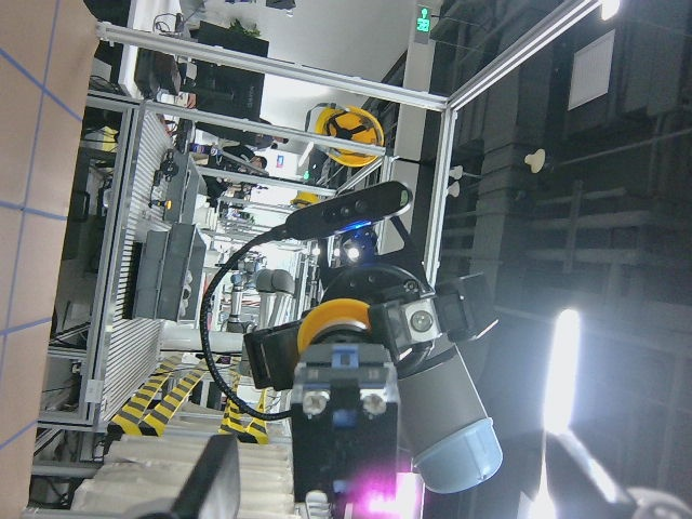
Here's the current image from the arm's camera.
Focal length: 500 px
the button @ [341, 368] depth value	23.4 cm
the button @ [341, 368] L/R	left
